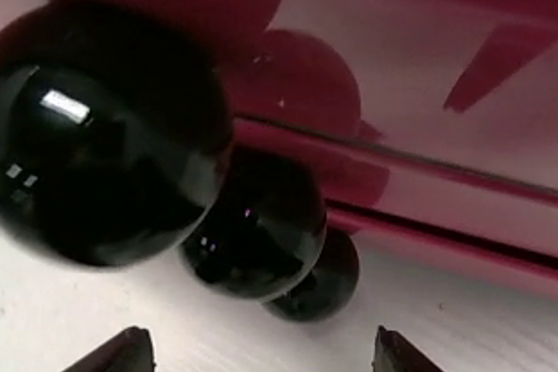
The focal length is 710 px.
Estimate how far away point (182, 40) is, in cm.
9.0
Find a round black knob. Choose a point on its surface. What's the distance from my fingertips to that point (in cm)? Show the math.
Where the fingertips would meet: pixel (261, 347), depth: about 14.9 cm
Round black knob: pixel (94, 110), depth: about 8.1 cm
Ahead = object depth - fingertip depth = 8.1 - 14.9 = -6.8 cm
Right of the fingertips: about -1.7 cm
Down from the fingertips: about -3.5 cm
Distance = sqrt(ahead^2 + right^2 + down^2) = sqrt((-6.8)^2 + (-1.7)^2 + (-3.5)^2) = 7.8 cm
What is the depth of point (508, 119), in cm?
9.0
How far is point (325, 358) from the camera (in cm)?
22.3
